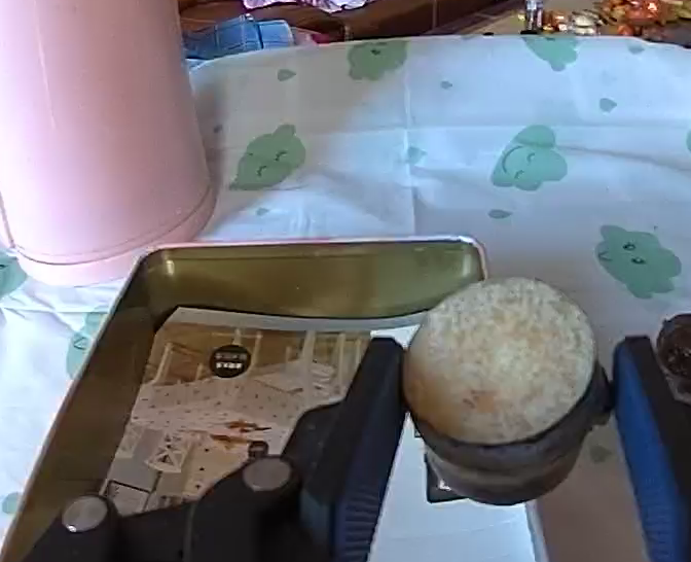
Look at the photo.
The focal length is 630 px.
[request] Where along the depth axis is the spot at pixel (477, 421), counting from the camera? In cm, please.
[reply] Somewhere near 10.5 centimetres.
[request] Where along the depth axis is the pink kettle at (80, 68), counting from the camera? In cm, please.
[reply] Somewhere near 28.6 centimetres.
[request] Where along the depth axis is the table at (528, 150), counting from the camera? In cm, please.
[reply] Somewhere near 39.8 centimetres.
